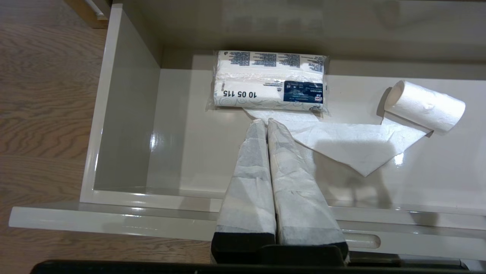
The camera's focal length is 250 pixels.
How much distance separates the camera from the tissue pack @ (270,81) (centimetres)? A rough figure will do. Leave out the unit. 42
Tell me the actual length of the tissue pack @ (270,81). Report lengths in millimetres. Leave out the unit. 194
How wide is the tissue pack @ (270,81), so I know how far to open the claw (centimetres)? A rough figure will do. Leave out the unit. 10
